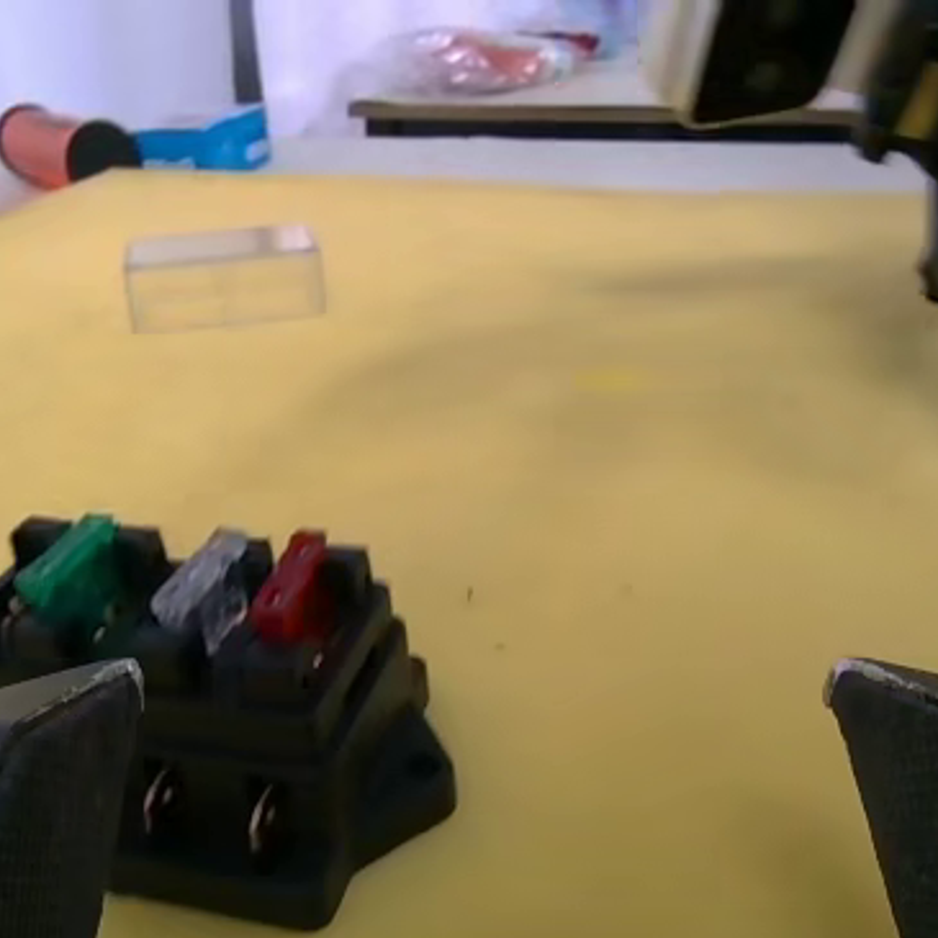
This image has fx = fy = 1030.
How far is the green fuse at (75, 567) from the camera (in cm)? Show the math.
True size ≈ 1.2 cm
Edge pixels: (54, 546), (114, 606)
Size in pixels = sqrt((114 - 54)^2 + (606 - 546)^2) = 85 px
Distance from the camera = focal length * true size / size in pixels = 1030 * 1.2 / 85 = 14.5 cm
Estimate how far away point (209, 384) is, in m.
0.300
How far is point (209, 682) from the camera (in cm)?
13.1
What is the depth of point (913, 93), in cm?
23.7
